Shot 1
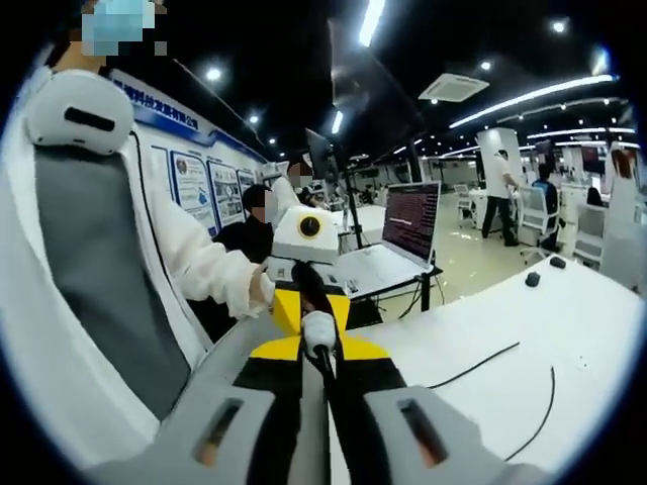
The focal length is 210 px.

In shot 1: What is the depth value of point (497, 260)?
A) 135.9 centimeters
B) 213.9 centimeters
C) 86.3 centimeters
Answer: B
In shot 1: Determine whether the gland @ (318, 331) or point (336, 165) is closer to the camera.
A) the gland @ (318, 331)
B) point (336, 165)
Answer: A
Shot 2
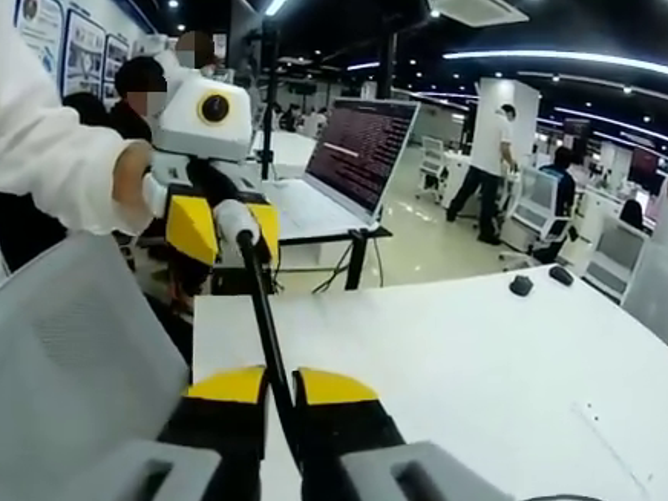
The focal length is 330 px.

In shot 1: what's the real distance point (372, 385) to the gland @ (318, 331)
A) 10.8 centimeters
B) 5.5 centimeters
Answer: B
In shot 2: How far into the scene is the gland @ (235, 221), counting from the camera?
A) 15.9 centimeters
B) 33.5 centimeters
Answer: A
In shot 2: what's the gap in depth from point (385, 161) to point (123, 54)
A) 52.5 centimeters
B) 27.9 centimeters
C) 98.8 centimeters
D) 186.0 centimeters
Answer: D
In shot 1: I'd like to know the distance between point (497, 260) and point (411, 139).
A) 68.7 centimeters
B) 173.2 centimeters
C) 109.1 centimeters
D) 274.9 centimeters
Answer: D
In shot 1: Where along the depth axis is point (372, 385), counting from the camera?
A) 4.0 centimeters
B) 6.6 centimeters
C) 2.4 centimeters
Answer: B
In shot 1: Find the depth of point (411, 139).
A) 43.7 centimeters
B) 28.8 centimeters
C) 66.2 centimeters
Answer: A
